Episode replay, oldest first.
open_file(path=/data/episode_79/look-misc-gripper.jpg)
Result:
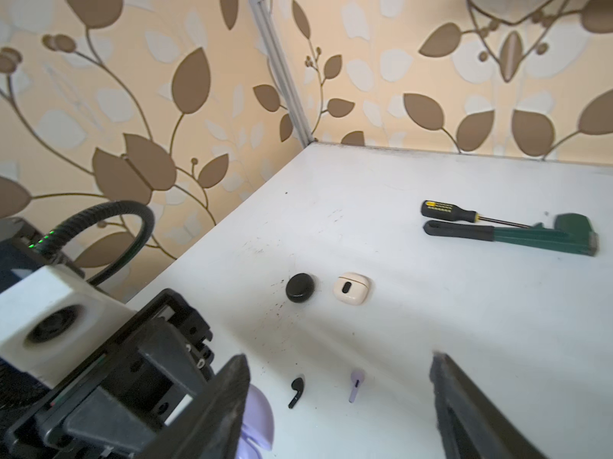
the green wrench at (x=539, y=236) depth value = 32.8 centimetres.
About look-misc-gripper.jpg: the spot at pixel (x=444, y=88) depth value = 51.3 centimetres.
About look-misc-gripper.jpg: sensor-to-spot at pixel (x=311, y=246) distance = 51.8 centimetres.
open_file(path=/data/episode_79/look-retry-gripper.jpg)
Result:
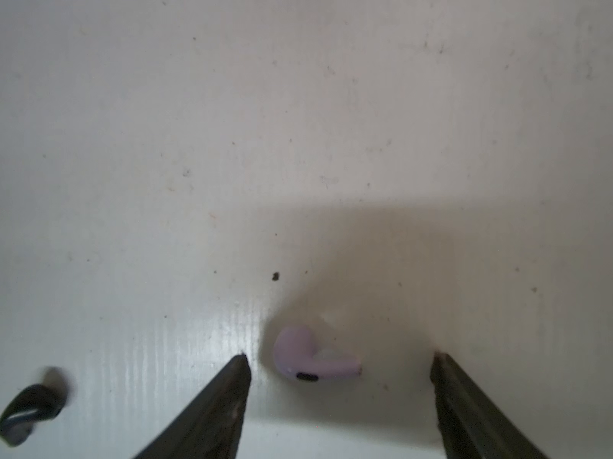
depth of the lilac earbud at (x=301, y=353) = 10.3 centimetres.
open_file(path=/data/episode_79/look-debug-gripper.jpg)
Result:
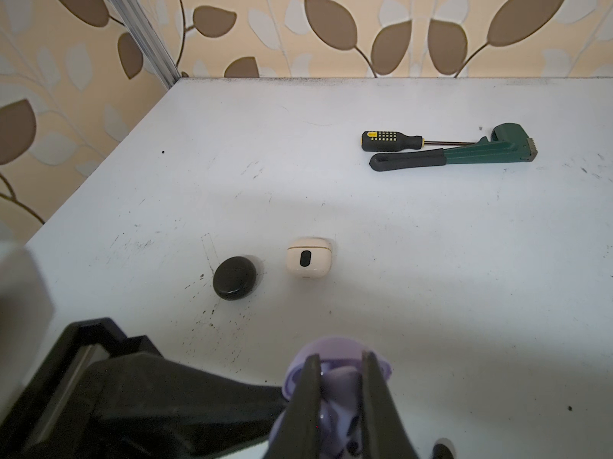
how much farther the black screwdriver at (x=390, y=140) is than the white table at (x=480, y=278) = 10.4 centimetres.
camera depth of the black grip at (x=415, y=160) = 35.2 centimetres.
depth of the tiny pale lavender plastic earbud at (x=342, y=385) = 8.8 centimetres.
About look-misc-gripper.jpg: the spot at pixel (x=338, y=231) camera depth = 51.7 centimetres.
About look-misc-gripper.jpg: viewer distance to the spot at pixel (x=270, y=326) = 42.9 centimetres.
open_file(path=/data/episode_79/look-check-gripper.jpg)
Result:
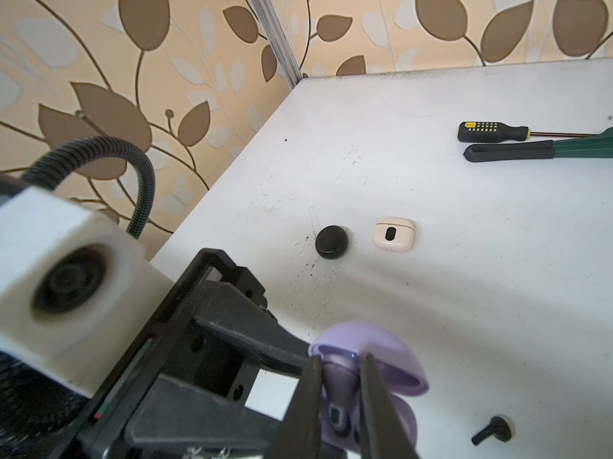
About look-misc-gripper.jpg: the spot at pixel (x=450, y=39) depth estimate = 45.1 centimetres.
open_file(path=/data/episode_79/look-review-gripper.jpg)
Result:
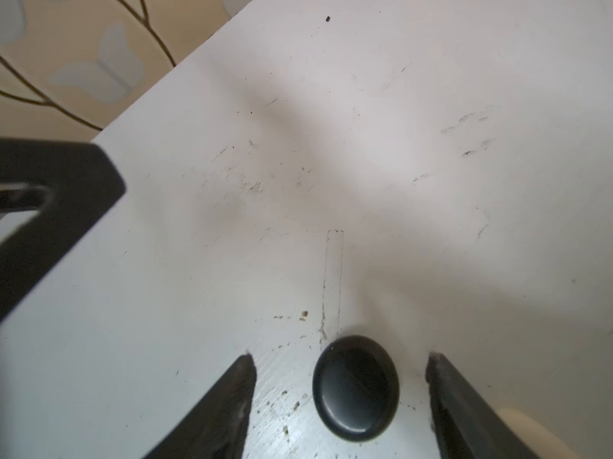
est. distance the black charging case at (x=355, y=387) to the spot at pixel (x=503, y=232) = 12.8 centimetres.
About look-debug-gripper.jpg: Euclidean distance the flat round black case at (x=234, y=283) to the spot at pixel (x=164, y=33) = 61.6 centimetres.
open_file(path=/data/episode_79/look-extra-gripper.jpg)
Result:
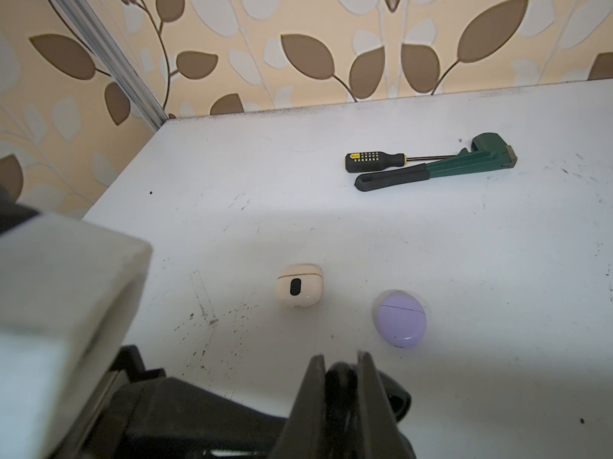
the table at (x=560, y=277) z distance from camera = 23.8 centimetres.
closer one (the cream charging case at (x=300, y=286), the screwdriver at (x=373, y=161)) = The cream charging case.
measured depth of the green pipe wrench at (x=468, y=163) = 33.5 centimetres.
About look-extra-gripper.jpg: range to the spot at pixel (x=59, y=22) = 54.5 centimetres.
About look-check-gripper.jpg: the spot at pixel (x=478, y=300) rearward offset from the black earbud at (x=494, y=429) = 5.9 centimetres.
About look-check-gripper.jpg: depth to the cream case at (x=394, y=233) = 32.4 centimetres.
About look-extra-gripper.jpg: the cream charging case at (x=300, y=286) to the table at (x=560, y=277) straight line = 27.6 centimetres.
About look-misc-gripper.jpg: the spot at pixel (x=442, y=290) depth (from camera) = 35.2 centimetres.
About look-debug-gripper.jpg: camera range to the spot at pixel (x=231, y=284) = 30.9 centimetres.
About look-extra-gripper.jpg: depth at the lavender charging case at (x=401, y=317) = 24.6 centimetres.
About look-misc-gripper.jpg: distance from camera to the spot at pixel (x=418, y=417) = 27.0 centimetres.
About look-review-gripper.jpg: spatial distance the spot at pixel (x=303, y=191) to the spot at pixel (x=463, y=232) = 12.3 centimetres.
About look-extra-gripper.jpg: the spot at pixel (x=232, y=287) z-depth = 34.6 centimetres.
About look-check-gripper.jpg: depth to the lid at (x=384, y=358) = 9.4 centimetres.
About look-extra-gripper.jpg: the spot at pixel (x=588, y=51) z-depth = 37.9 centimetres.
